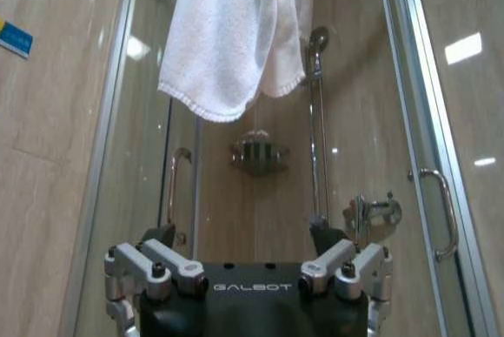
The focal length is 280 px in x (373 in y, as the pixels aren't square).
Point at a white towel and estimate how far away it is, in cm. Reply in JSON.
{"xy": [242, 17], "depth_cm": 58.5}
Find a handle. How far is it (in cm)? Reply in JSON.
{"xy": [445, 252], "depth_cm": 61.2}
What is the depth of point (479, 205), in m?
0.91
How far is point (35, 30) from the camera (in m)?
0.86
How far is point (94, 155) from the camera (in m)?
0.90
